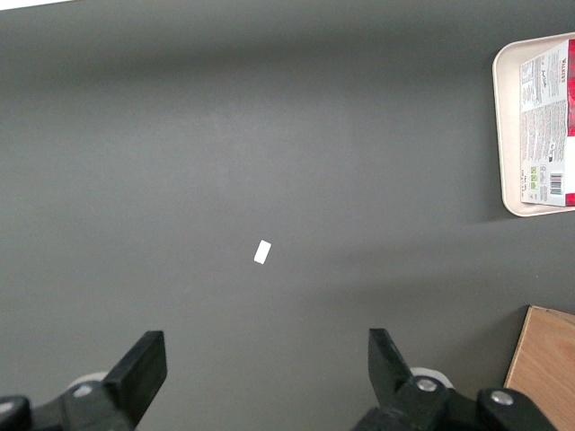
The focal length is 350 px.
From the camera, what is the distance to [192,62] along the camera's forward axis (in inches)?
21.61

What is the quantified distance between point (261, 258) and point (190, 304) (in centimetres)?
15.1

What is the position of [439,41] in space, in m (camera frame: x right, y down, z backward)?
(0.229, -0.273, -0.529)

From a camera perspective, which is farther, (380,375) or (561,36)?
(561,36)

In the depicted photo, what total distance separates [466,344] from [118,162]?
0.66m

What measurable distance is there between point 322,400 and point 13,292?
571 mm

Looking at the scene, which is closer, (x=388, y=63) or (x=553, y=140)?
(x=553, y=140)

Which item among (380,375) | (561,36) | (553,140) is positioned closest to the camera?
(380,375)

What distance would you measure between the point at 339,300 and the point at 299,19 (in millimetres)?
453

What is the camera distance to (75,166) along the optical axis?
0.57 metres

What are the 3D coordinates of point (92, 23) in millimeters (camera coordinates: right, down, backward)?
(-310, -310, -545)

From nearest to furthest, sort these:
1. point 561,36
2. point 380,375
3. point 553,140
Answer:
1. point 380,375
2. point 553,140
3. point 561,36

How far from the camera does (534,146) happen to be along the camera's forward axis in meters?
0.50

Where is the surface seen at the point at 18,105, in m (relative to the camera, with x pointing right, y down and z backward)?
(-0.441, -0.187, -0.564)

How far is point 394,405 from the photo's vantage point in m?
0.09

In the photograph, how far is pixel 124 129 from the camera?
56.4 cm

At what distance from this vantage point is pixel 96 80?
1.825 ft

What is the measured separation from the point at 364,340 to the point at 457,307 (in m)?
0.17

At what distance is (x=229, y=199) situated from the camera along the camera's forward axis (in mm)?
573

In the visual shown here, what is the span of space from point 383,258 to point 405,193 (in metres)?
0.11

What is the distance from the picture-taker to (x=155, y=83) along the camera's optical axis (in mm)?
555

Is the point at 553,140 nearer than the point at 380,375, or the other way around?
the point at 380,375

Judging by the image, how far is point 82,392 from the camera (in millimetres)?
97
